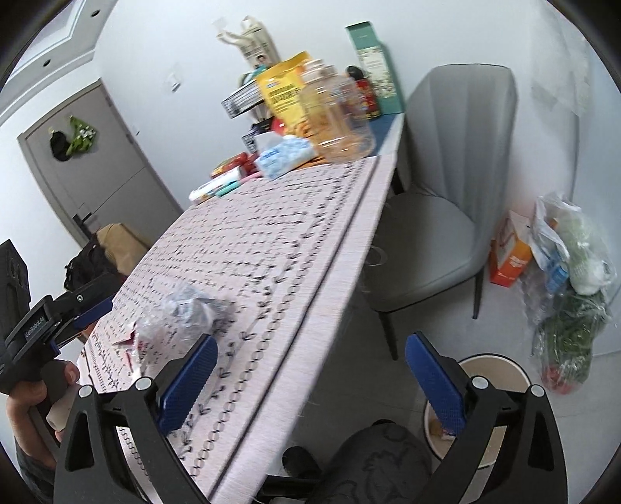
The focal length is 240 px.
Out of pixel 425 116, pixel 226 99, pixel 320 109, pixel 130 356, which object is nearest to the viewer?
pixel 130 356

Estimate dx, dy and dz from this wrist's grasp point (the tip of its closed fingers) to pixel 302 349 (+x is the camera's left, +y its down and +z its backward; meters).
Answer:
(0.009, 0.038, -0.076)

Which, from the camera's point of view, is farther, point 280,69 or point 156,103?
point 156,103

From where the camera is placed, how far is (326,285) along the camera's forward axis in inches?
9.69

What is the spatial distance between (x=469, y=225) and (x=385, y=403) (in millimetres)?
681

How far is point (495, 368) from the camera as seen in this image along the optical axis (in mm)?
359

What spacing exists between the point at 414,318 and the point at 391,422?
0.446m

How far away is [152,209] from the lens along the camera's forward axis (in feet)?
5.420

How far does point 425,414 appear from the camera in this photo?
35.0 centimetres

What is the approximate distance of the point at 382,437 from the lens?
27.0 cm

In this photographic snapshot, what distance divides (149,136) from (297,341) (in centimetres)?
192.7

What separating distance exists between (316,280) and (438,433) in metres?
0.588

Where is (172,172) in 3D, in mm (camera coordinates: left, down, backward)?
(1069, -727, -1521)

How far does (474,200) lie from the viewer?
534mm

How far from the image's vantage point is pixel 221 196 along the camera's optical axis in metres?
0.647

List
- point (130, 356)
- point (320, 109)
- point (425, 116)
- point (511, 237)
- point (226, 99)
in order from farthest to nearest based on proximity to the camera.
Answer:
point (226, 99) → point (511, 237) → point (425, 116) → point (320, 109) → point (130, 356)

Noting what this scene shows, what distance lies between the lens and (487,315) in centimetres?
77.2

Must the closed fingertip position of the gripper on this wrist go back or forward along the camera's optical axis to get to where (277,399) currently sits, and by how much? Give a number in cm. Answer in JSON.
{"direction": "forward", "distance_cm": 4.8}

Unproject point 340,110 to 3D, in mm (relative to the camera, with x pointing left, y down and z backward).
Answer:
(-58, -299, -385)

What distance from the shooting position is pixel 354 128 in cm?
41.1

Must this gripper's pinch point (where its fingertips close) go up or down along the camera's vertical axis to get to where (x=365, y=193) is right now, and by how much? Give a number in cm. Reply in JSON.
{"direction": "up", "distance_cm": 14.7}

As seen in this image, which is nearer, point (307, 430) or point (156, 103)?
point (307, 430)

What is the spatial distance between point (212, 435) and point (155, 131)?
185.9cm

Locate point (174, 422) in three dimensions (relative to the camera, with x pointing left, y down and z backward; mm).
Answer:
(47, 54, -60)

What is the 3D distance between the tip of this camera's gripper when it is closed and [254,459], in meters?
0.129

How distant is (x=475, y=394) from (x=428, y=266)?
0.564m

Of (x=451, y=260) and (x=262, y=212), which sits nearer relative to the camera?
(x=262, y=212)
